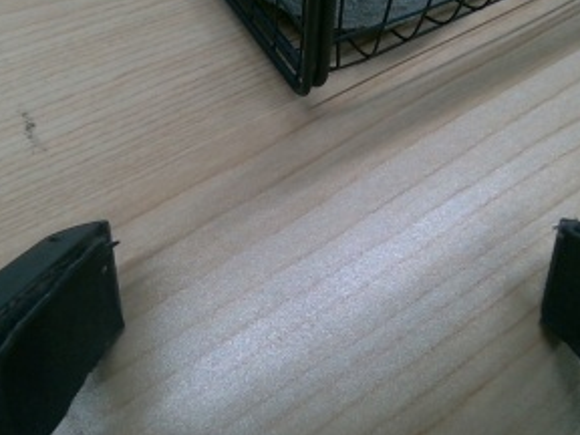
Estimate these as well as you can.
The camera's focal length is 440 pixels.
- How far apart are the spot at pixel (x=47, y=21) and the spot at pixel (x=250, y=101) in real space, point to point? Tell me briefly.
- That's roughly 7 cm.
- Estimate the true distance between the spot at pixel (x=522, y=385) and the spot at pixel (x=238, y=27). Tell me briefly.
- I get 12 cm.
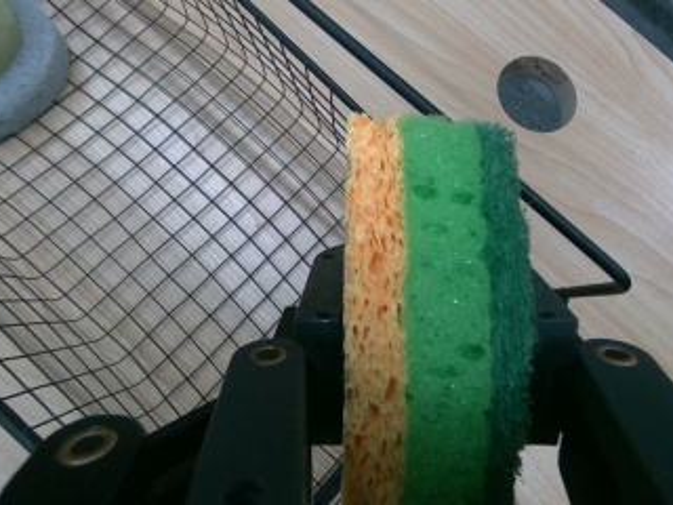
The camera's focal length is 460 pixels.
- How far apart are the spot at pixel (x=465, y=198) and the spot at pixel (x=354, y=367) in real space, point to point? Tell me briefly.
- That's roughly 3 cm.
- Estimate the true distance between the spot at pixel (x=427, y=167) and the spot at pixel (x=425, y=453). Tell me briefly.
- I get 4 cm.
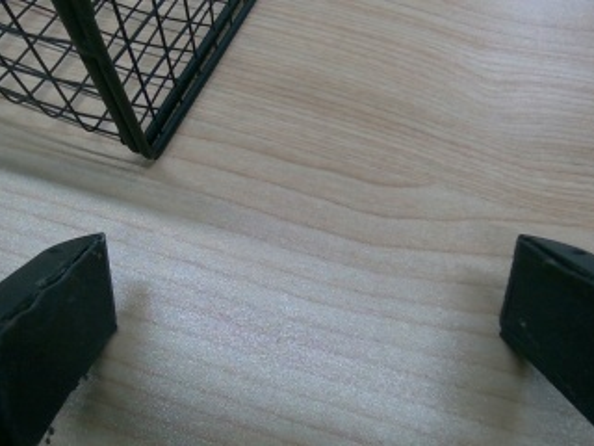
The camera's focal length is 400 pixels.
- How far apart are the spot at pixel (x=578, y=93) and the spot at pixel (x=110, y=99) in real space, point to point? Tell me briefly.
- That's roughly 14 cm.
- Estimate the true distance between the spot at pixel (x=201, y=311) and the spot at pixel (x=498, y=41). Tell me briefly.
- I get 13 cm.
